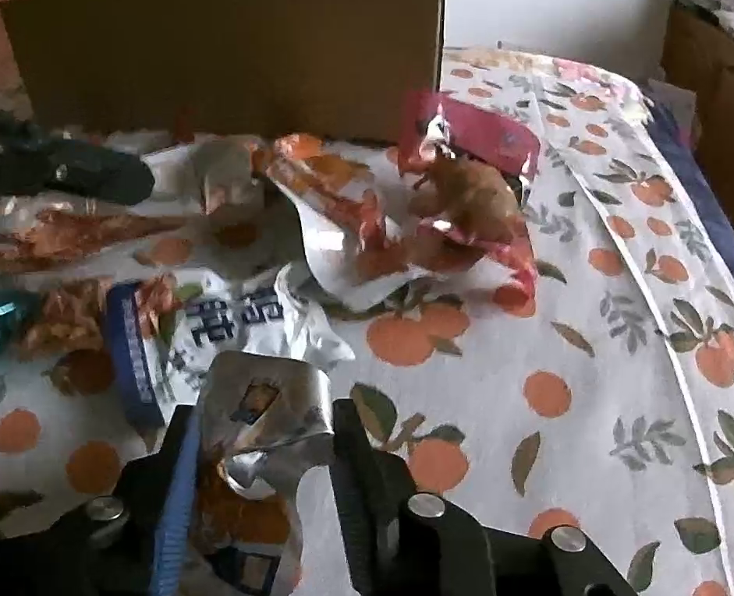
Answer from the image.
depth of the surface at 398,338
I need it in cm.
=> 18.8 cm
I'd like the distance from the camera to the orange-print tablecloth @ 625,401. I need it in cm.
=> 17.2 cm
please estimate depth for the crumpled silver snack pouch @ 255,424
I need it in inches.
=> 4.3 in
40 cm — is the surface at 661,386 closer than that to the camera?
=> yep
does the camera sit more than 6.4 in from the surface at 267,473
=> nope
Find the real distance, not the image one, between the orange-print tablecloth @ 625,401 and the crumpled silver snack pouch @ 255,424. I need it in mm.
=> 148 mm
